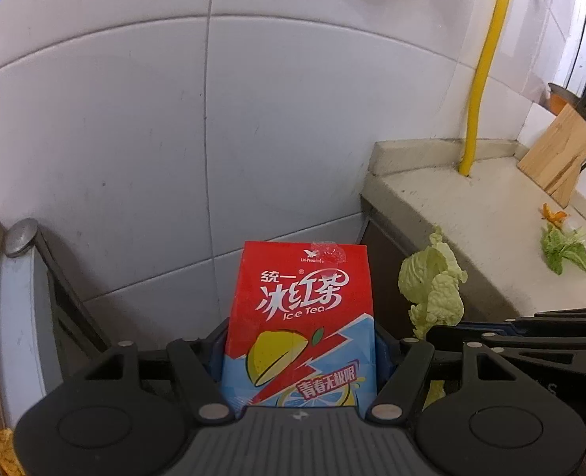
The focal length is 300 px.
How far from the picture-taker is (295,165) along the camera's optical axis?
0.961 ft

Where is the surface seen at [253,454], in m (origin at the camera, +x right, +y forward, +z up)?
(-0.008, 0.045, -0.041)

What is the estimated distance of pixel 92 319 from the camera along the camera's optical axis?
0.858 ft

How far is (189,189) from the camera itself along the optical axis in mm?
247

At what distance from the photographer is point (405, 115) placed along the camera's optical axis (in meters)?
0.321

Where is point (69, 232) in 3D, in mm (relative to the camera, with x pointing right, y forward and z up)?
(-193, 199, 8)

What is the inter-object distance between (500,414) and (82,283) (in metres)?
0.323

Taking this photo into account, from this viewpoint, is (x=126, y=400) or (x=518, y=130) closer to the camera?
(x=126, y=400)

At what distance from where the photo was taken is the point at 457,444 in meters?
0.042

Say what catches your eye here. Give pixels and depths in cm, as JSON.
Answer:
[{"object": "red ice tea carton", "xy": [301, 321], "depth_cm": 11.5}]

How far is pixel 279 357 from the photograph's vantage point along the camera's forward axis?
0.345 feet

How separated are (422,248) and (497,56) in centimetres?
36.1

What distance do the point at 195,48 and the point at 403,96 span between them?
0.237m

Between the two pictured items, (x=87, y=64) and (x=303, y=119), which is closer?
(x=87, y=64)

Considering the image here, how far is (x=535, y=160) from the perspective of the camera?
47.1 centimetres

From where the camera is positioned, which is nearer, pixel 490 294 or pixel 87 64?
pixel 87 64

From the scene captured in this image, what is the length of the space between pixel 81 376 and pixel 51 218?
0.192 meters

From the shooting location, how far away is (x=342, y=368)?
0.102 metres
